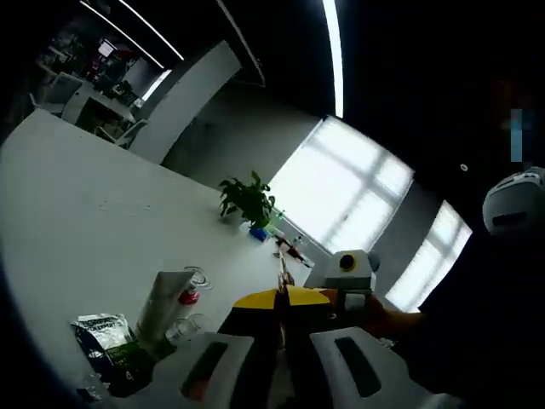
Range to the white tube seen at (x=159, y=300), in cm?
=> ~17 cm
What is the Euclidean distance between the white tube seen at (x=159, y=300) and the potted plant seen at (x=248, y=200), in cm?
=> ~90 cm
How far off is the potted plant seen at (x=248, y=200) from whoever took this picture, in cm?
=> ~106 cm
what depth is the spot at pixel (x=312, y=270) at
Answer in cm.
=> ~232 cm
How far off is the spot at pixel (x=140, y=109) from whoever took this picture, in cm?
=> ~214 cm
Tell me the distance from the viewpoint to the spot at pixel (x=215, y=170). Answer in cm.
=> ~300 cm
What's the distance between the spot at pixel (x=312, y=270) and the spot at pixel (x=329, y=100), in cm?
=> ~267 cm
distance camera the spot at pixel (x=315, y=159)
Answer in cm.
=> ~266 cm
